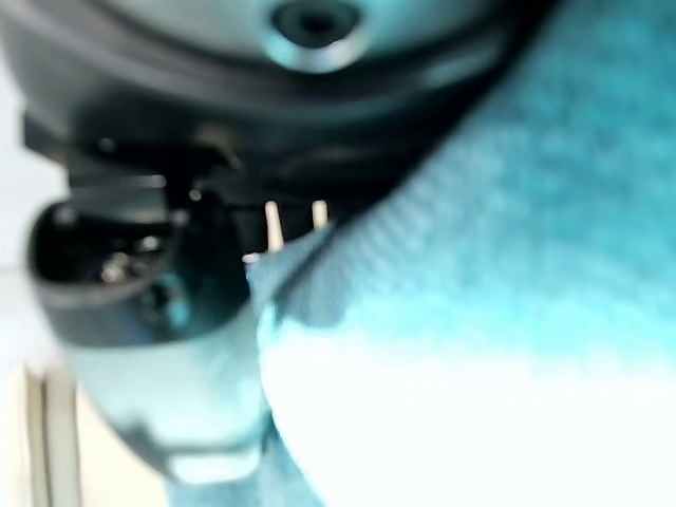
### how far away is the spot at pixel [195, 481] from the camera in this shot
8.9 centimetres

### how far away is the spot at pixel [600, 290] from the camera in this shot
5.1 centimetres

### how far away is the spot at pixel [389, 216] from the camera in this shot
6.5 centimetres

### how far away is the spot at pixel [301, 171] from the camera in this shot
6.4 centimetres

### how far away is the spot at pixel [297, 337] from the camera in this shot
7.2 centimetres

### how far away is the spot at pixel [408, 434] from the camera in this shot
6.9 centimetres

